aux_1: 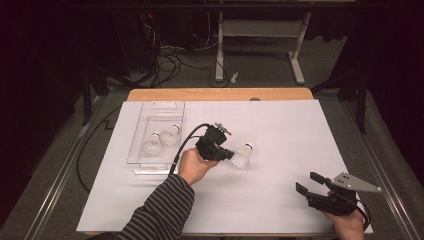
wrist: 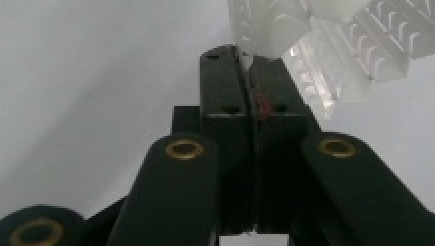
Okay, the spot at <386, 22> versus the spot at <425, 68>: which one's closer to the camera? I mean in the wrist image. The spot at <386, 22>
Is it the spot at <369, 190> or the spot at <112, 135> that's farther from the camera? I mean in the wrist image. The spot at <112, 135>
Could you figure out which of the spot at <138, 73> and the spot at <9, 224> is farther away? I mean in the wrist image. The spot at <138, 73>
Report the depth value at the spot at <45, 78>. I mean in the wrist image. ~159 millimeters
